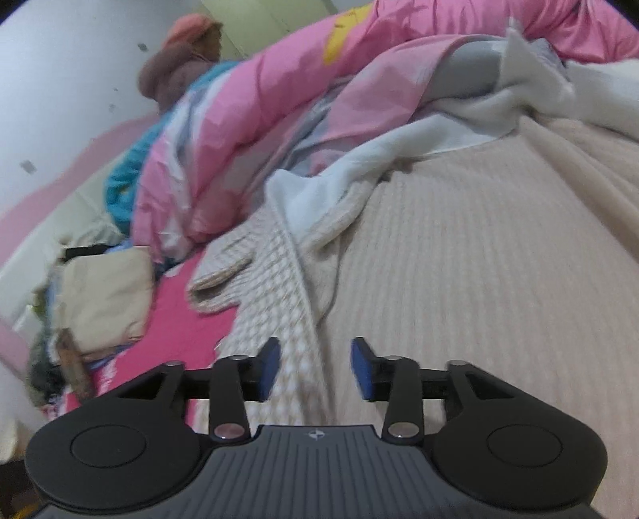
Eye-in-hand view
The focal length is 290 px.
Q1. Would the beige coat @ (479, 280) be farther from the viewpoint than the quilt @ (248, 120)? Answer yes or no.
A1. No

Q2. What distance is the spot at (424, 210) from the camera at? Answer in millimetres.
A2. Somewhere near 298 millimetres.

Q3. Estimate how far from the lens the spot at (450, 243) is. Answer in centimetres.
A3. That's 24.5 centimetres.

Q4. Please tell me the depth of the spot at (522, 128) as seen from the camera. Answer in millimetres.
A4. I'd estimate 275 millimetres.

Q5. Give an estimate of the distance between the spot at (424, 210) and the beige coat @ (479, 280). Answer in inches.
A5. 4.7 inches or so.

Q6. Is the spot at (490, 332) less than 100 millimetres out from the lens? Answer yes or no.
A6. No

